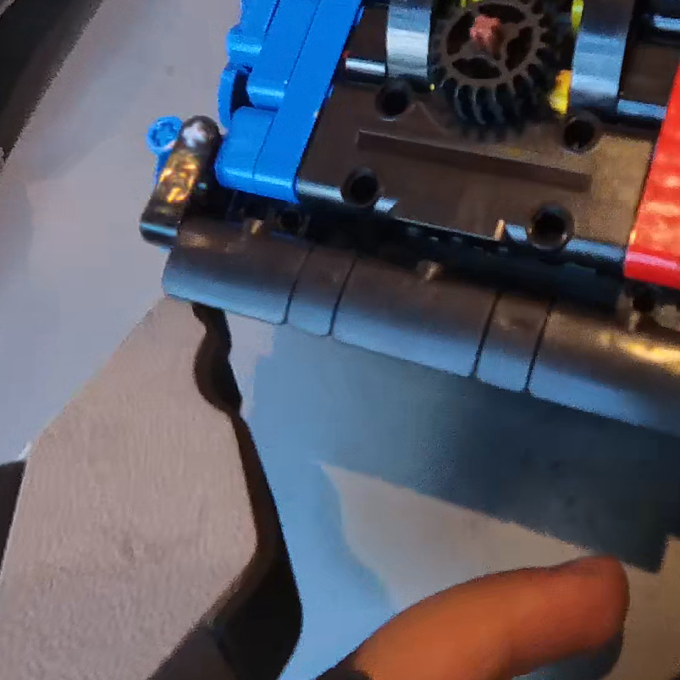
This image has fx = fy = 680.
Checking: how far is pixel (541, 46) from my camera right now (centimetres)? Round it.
9 cm
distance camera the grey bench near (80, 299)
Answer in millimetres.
211 mm
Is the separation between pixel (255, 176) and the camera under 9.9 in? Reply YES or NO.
YES
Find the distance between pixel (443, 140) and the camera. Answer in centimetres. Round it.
10 cm
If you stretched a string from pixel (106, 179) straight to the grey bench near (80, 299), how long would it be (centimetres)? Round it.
4 cm
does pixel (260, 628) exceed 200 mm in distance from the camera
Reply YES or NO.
NO
